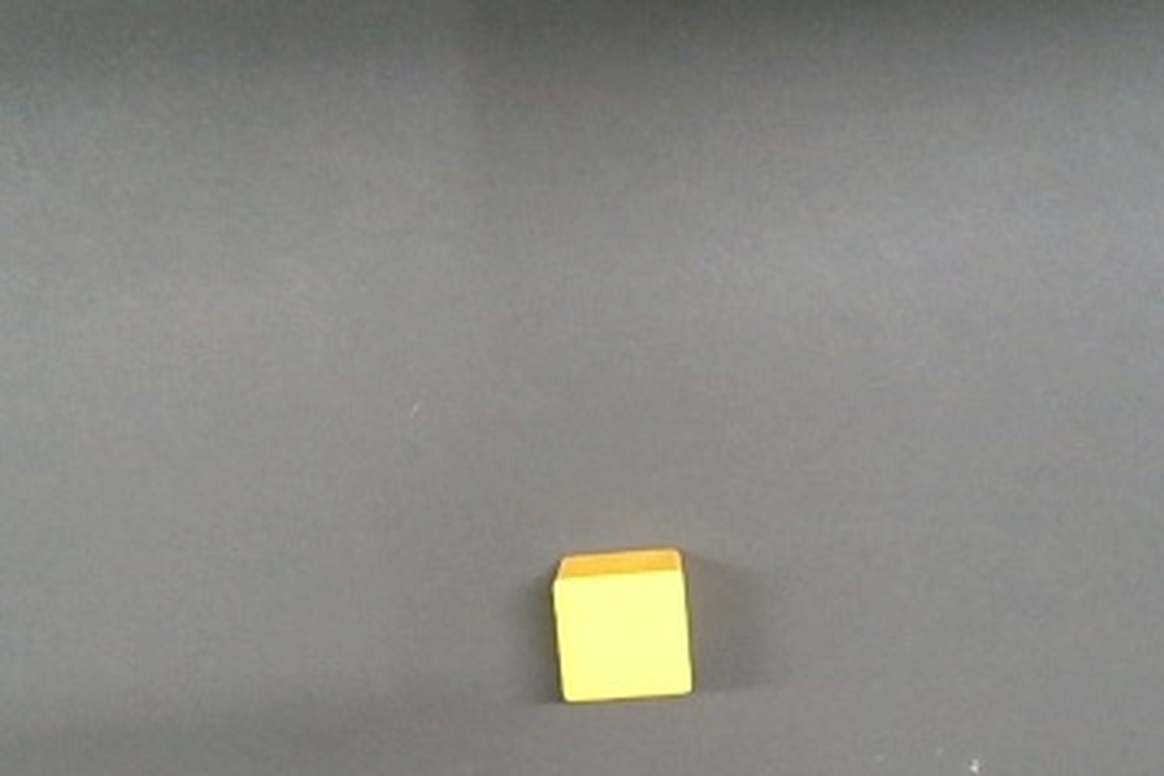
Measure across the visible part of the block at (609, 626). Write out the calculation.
Actual size ≈ 4.9 cm
Endpoints: (559, 630), (686, 620)
Apparent size = sqrt((686 - 559)^2 + (630 - 620)^2) = 127 px
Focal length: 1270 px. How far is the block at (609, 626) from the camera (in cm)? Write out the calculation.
Distance from the camera = focal length * actual size / apparent size = 1270 * 4.9 / 127 = 49.0 cm
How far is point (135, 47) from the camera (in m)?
0.509
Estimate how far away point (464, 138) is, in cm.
51.1
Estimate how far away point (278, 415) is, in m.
0.534
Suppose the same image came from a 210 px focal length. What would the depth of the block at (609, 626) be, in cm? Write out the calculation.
Distance from the camera = focal length * actual size / apparent size = 210 * 4.9 / 127 = 8.1 cm
